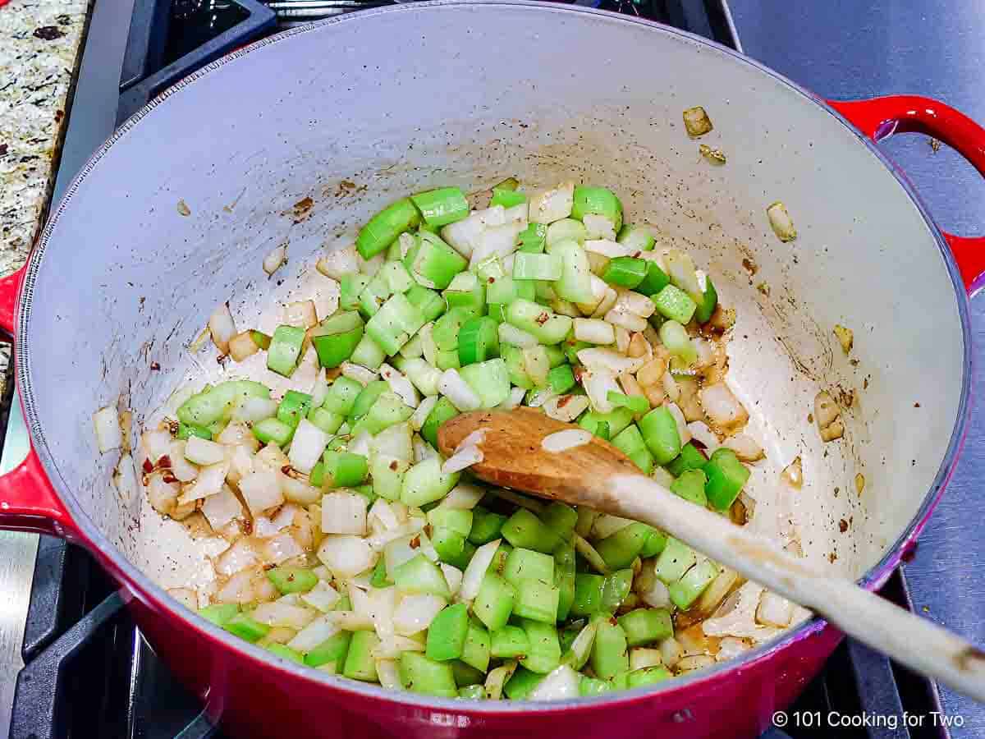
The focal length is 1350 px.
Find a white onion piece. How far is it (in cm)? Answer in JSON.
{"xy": [609, 360], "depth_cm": 49.1}
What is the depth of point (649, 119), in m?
0.490
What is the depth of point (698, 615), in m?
0.444
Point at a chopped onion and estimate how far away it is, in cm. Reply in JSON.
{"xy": [477, 570], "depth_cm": 42.6}
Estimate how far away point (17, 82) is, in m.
0.530
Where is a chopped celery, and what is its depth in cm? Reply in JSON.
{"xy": [724, 478], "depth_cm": 46.0}
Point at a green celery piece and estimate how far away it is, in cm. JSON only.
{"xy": [386, 227], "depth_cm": 51.7}
